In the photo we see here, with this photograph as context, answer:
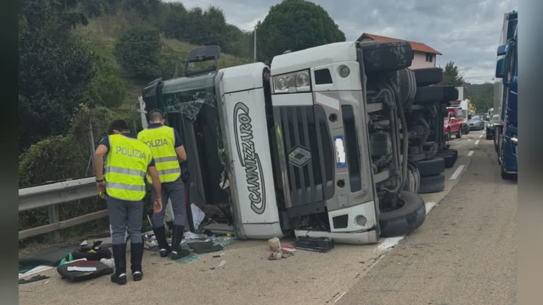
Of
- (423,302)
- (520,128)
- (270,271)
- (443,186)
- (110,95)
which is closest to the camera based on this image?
(520,128)

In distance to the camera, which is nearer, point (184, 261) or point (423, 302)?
point (423, 302)

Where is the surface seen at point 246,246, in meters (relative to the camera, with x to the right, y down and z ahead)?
(-0.29, 1.12, 5.23)

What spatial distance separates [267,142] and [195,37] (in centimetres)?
5155

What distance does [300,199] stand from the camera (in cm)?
512

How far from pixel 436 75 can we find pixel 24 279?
7620mm

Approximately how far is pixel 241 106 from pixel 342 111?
1202mm

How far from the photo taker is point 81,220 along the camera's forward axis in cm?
581

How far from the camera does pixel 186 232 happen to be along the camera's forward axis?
19.1ft

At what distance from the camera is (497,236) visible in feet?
16.8

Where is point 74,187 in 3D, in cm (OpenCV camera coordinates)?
(-259, 46, 576)

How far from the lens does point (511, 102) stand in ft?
25.1

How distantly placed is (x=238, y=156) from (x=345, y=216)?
1437 millimetres

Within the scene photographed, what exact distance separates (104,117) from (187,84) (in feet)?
42.2

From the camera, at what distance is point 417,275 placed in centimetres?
398

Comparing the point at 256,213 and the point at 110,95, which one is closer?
the point at 256,213

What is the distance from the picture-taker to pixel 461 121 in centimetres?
2691

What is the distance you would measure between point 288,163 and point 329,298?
6.24 ft

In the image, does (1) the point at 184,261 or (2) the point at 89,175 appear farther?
(2) the point at 89,175

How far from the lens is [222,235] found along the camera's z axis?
5703 mm

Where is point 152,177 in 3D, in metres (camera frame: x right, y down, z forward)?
(-1.23, 0.26, 4.53)

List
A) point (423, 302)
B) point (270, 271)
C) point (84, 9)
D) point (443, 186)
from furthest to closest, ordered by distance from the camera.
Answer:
point (84, 9)
point (443, 186)
point (270, 271)
point (423, 302)

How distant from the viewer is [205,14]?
5568cm
